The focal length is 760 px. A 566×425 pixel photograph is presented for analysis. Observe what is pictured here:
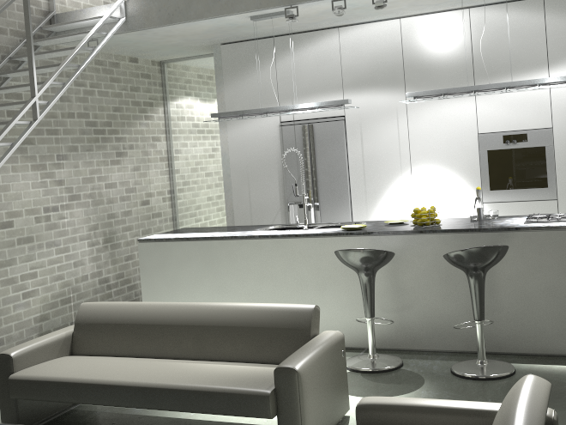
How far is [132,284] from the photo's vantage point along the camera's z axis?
8.97 m

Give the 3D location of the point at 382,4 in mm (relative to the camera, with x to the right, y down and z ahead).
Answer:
(844, -1770, 6451)

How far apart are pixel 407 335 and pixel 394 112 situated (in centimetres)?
271

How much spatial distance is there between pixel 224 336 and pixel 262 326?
0.27 metres

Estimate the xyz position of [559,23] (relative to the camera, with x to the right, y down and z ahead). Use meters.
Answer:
(2.65, -1.81, 7.34)

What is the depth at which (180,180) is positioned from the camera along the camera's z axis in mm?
9800

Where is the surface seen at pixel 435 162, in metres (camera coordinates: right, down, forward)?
(1.57, -0.52, 7.92)

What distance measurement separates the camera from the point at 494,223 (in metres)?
6.19

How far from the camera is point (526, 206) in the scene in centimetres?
763

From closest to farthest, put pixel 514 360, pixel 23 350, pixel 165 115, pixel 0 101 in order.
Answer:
1. pixel 23 350
2. pixel 514 360
3. pixel 0 101
4. pixel 165 115

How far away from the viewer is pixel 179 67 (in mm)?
9647

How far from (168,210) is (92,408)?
184 inches

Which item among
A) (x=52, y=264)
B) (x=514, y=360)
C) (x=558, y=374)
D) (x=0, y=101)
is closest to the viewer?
(x=558, y=374)

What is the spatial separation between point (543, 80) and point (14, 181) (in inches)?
191

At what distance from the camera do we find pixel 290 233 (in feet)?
21.5

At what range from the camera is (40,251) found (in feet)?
24.6

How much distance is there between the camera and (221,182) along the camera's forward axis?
31.4 feet

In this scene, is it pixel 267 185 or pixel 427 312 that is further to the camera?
pixel 267 185

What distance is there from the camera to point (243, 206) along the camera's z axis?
8777 millimetres

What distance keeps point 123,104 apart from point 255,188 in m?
1.88

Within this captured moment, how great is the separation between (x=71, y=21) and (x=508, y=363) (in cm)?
504

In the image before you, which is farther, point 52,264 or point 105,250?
point 105,250
